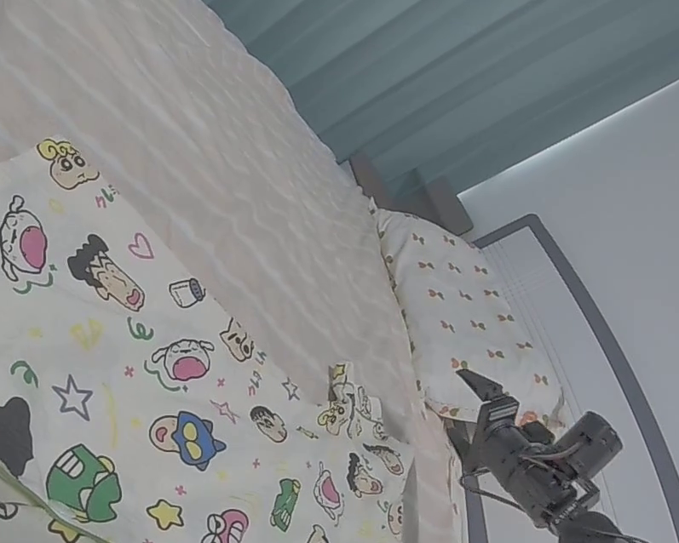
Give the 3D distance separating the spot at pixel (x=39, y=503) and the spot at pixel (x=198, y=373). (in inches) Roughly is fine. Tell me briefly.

Best guess: 7 inches.

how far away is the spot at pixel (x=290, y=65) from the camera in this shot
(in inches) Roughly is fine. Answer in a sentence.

It's roughly 58 inches from the lens.

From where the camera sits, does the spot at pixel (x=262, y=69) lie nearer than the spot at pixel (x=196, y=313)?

nope

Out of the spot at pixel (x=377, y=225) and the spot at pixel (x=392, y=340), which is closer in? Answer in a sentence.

The closer one is the spot at pixel (x=392, y=340).

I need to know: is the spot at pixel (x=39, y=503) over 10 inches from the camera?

nope

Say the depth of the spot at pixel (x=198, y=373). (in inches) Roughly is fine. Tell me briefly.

About 12 inches.

